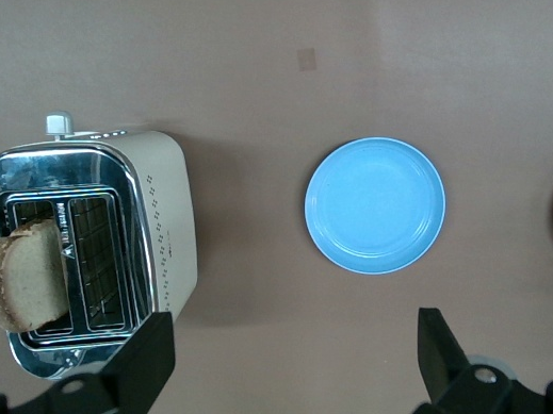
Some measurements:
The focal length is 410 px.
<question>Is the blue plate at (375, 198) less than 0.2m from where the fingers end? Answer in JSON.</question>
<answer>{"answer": false}</answer>
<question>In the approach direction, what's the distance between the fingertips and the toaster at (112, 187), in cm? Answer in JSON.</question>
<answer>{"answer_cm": 23.6}</answer>
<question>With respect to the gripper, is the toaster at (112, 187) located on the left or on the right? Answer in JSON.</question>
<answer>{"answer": "left"}</answer>
